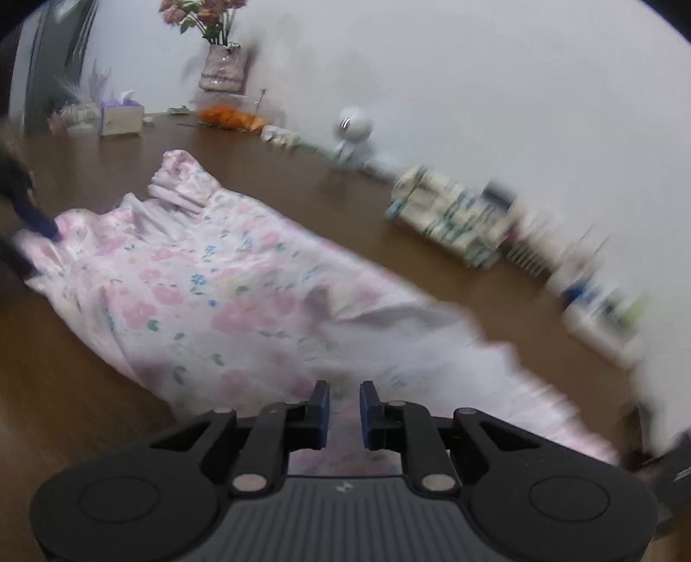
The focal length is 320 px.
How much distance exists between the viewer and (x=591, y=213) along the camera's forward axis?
0.47 meters

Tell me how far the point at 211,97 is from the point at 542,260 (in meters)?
0.94

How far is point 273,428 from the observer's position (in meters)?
0.08

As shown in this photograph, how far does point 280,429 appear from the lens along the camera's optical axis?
0.250 ft

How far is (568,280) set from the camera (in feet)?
1.61

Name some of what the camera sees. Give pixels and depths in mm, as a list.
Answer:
- tissue box (121,119): 465 mm

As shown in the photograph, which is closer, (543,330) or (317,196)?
(543,330)

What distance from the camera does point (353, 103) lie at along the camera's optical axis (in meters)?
0.64

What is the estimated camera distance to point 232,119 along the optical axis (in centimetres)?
66.6

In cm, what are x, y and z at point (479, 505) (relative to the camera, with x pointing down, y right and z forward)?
(3.4, 2.4, 4.5)

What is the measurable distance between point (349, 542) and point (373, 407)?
59mm

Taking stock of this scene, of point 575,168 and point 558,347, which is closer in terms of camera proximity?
point 558,347

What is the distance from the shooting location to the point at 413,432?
0.253 ft

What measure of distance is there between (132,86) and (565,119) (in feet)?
5.95

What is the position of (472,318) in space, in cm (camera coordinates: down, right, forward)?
(0.6, 12.7, 30.0)

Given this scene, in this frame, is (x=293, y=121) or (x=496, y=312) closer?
(x=496, y=312)

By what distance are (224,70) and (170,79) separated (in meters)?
0.52

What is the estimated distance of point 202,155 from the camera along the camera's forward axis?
1.507 feet
